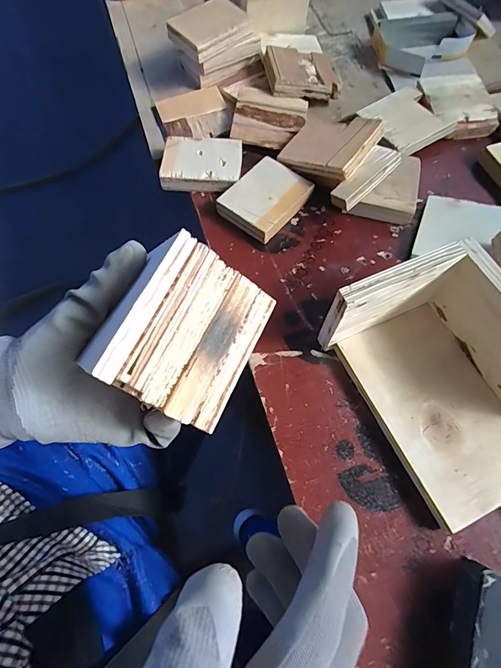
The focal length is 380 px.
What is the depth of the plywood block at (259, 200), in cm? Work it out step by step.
Edges: (236, 226), (292, 171)
Real size ≈ 8.9 cm
Size in pixels = √((292 - 236)² + (226 - 171)²) = 78 px
Distance = focal length · real size / size in pixels = 380 · 8.9 / 78 = 43.4 cm
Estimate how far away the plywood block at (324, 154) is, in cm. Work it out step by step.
Edges: (277, 160), (382, 124)
Real size ≈ 12.5 cm
Size in pixels = √((382 - 277)² + (160 - 124)²) = 111 px
Distance = focal length · real size / size in pixels = 380 · 12.5 / 111 = 42.8 cm
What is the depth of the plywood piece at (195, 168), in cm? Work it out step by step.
Edges: (160, 163), (241, 166)
Real size ≈ 9.6 cm
Size in pixels = √((241 - 160)² + (166 - 163)²) = 81 px
Distance = focal length · real size / size in pixels = 380 · 9.6 / 81 = 45.0 cm
